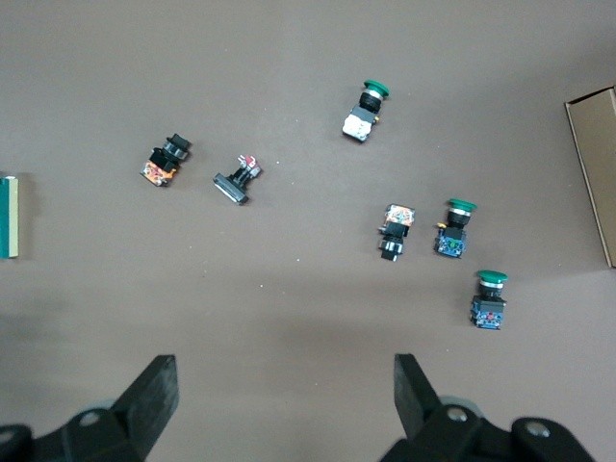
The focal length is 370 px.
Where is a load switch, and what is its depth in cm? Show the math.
Pixel: (11, 217)
Opposite edges: (9, 176), (9, 258)
Apparent size = 258 - 176 = 82 px
Real size: about 12.2 cm
Depth = focal length * real size / apparent size = 370 * 12.2 / 82 = 55.0 cm
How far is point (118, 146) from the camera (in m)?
0.55
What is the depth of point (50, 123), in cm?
55.5
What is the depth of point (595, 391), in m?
0.53
